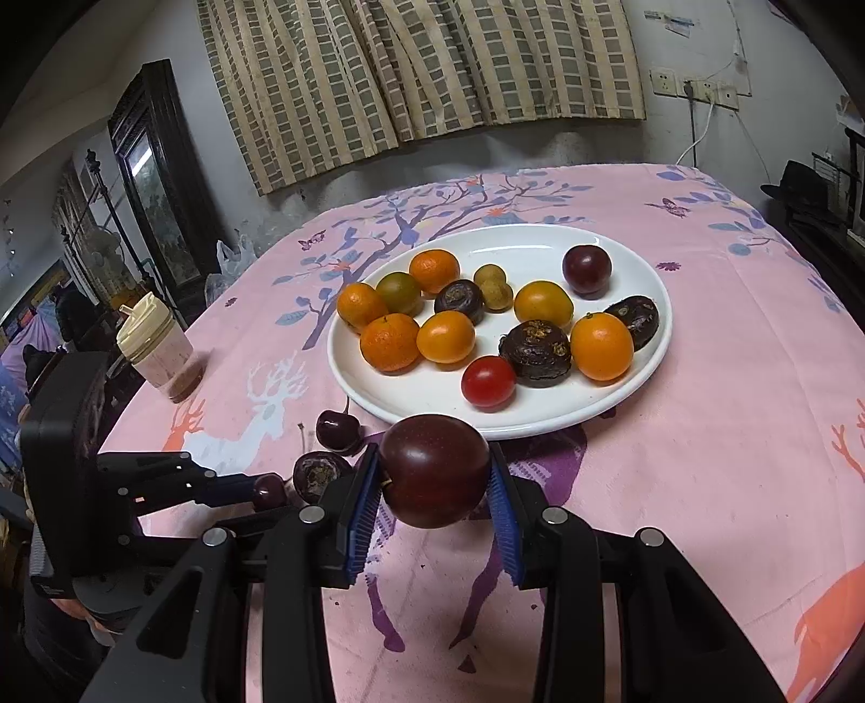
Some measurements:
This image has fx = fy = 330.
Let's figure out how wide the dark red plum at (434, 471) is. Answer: 34 millimeters
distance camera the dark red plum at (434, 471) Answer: 95 millimeters
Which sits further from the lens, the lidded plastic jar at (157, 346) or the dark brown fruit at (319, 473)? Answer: The lidded plastic jar
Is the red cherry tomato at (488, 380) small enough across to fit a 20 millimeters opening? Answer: No
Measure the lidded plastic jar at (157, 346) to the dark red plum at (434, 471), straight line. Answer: 364 millimeters
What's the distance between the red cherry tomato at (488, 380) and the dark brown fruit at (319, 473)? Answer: 109 millimeters
